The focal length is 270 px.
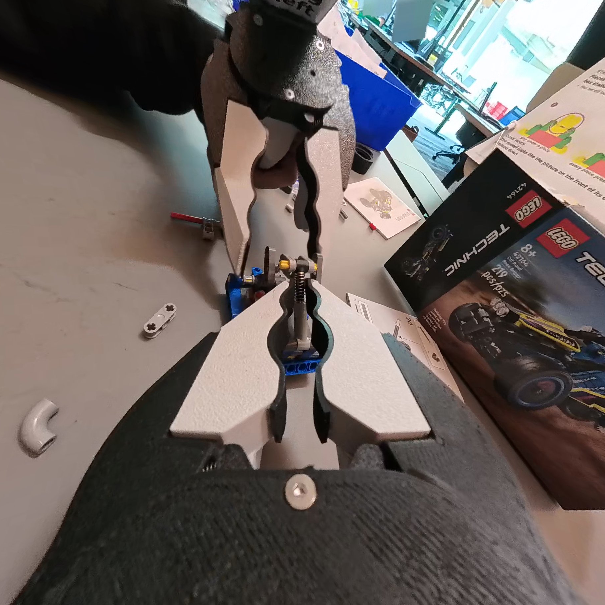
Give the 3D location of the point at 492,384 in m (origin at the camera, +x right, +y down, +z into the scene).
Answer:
(0.167, 0.072, 0.235)

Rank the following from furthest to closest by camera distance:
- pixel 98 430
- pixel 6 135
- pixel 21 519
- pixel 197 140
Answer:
1. pixel 197 140
2. pixel 6 135
3. pixel 98 430
4. pixel 21 519

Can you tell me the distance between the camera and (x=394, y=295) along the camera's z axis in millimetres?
291

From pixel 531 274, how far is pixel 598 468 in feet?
0.481

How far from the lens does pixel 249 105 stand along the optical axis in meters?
0.163

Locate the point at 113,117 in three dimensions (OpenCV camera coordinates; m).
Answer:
(-0.179, -0.175, 0.253)

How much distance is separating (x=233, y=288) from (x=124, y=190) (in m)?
0.125

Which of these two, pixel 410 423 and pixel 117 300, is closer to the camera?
pixel 410 423

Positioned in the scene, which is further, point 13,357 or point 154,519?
point 13,357

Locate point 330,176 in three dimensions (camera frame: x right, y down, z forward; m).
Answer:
(0.019, -0.086, 0.183)

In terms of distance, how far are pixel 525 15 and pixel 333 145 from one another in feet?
22.735

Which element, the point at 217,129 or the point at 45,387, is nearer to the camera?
the point at 45,387

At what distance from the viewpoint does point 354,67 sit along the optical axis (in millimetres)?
426

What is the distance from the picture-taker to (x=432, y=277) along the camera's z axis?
26.2 cm

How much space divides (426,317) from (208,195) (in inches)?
9.59

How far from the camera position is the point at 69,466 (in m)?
0.110

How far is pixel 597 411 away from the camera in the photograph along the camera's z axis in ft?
0.613

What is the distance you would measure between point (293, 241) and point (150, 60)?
18.7 centimetres

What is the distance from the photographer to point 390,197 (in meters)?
0.435

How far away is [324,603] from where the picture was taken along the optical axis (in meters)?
0.037

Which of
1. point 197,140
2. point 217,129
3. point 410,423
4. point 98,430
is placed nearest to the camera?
point 410,423

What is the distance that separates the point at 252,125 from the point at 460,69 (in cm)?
658.4

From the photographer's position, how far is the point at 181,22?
8.27 inches
